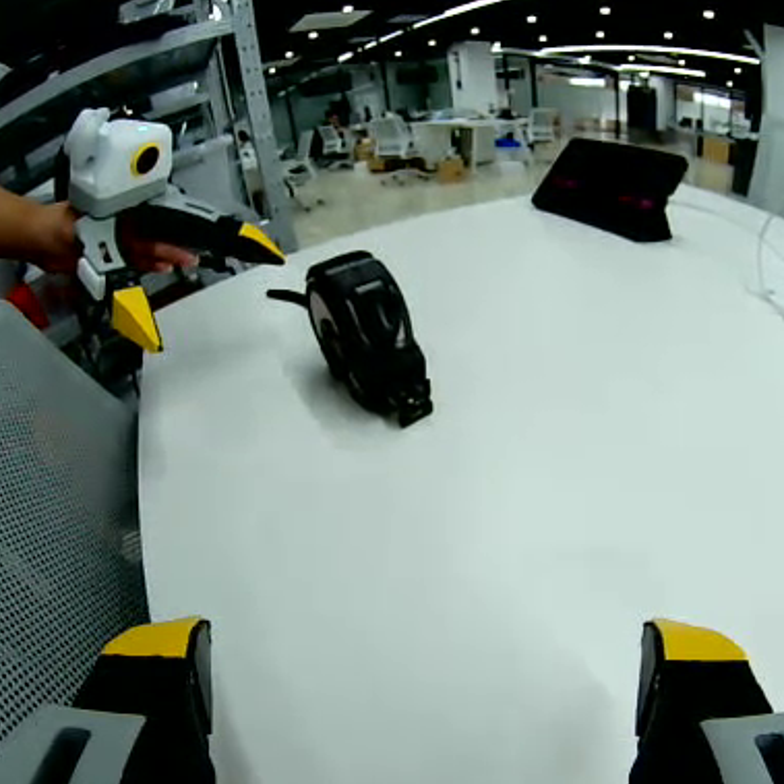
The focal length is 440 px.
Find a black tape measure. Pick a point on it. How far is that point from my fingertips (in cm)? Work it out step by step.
Where the fingertips would meet: at (440, 608), depth ≈ 12.5 cm
Black tape measure: at (352, 300), depth ≈ 23.3 cm
Forward = object depth − fingertip depth = 23.3 − 12.5 = 10.8 cm
Right of the fingertips ≈ -4.5 cm
Down from the fingertips ≈ -12.1 cm
Distance = √(forward² + right² + down²) = √(10.8² + (-4.5)² + (-12.1)²) = 16.8 cm
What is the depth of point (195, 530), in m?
0.207
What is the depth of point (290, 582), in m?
0.182
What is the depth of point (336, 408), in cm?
27.7
